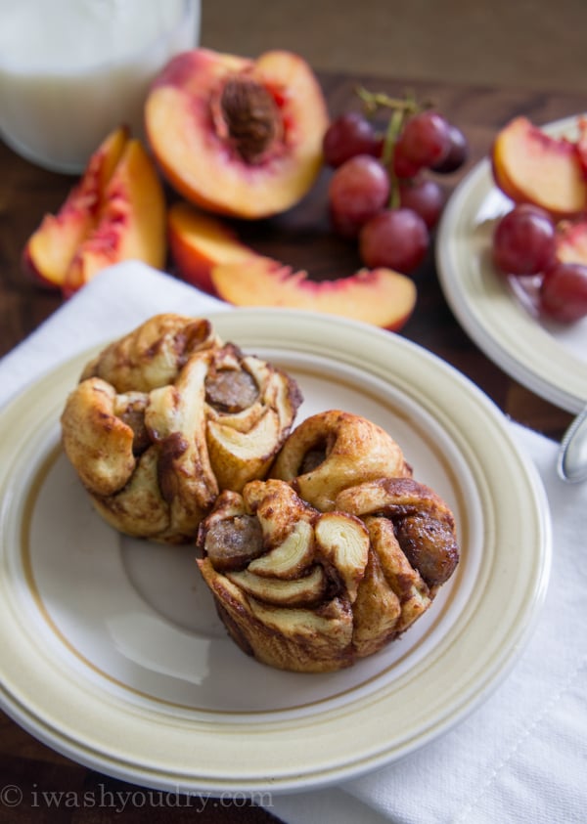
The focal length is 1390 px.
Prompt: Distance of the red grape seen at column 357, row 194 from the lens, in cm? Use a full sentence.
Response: The distance from the camera to the red grape seen at column 357, row 194 is 51.1 cm.

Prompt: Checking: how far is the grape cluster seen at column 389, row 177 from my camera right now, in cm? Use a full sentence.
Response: Relative to the camera, the grape cluster seen at column 389, row 177 sits at a depth of 52.6 cm.

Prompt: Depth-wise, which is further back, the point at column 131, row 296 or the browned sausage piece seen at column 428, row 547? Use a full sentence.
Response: Between the point at column 131, row 296 and the browned sausage piece seen at column 428, row 547, the object deeper in the scene is the point at column 131, row 296.

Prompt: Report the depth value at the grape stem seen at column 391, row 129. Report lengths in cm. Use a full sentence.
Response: The grape stem seen at column 391, row 129 sits 52.8 cm from the camera.

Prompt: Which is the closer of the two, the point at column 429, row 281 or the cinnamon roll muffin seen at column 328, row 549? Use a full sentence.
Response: In the comparison between the point at column 429, row 281 and the cinnamon roll muffin seen at column 328, row 549, the closer to the camera is the cinnamon roll muffin seen at column 328, row 549.

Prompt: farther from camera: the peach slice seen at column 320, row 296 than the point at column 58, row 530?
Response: Yes

